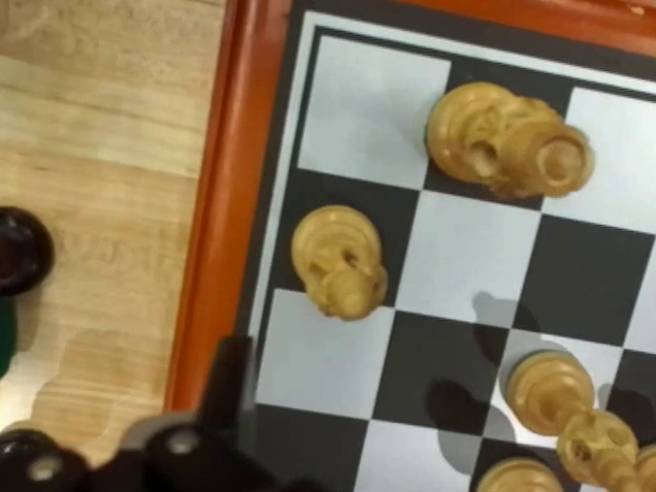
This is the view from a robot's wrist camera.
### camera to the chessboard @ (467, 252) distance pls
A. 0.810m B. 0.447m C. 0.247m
C.

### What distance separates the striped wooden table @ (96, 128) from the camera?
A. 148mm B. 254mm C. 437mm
B.

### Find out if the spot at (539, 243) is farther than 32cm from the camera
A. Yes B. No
B.

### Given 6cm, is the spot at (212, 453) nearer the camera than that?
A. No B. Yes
A.

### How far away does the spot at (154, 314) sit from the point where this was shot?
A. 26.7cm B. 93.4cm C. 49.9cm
A.

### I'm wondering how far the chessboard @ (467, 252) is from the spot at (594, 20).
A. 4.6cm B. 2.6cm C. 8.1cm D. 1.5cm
C.

